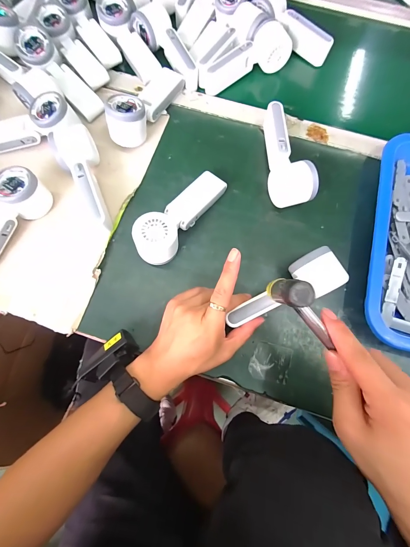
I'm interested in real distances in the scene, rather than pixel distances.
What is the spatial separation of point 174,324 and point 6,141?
16.72 inches

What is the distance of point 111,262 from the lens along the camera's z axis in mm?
373

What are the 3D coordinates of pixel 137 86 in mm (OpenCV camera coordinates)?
(-121, -334, 450)

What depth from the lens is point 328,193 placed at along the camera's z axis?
1.296 ft

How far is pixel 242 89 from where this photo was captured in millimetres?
497

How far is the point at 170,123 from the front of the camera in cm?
43.3

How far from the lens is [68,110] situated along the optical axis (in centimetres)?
38.5

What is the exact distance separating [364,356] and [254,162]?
0.326m

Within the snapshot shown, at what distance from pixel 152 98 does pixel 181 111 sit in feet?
0.167

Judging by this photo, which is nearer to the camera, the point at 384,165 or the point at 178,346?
the point at 178,346

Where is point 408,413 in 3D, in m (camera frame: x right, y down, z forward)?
(0.150, 0.103, 0.185)

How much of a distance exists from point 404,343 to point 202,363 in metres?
0.248

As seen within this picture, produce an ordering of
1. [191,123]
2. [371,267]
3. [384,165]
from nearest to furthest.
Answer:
[371,267], [384,165], [191,123]

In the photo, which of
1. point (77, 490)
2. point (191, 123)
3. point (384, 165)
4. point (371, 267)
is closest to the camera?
point (77, 490)

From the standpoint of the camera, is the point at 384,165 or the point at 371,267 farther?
the point at 384,165

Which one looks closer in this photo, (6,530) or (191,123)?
(6,530)

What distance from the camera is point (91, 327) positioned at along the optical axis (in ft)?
1.142

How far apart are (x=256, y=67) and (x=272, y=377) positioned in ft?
1.770

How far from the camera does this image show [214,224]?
38.2cm

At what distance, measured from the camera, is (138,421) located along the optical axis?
0.935 feet

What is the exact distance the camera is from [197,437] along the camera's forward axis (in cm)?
54.3

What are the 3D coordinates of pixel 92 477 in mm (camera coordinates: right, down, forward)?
(-122, 221, 273)

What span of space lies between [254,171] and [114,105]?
0.766 feet
